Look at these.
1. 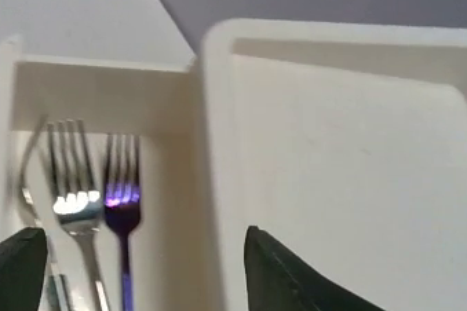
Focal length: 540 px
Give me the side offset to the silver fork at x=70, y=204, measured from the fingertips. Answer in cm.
5.0 cm left
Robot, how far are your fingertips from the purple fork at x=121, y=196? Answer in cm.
17.1 cm
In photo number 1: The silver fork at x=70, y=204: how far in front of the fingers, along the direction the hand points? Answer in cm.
10.7 cm
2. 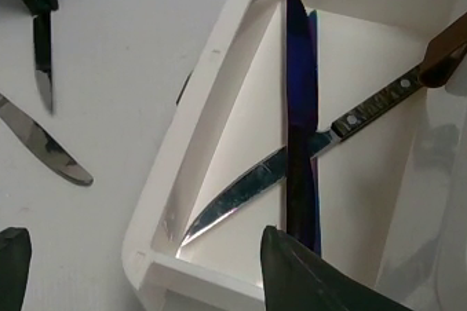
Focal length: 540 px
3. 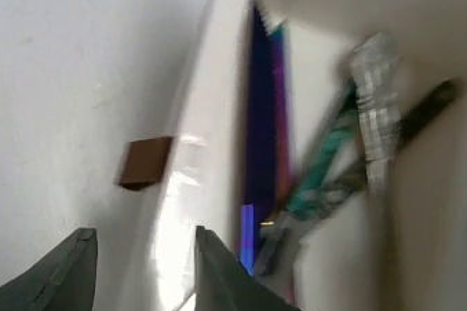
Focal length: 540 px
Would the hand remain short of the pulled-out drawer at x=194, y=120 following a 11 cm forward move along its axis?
no
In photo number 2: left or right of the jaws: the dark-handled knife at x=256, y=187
right
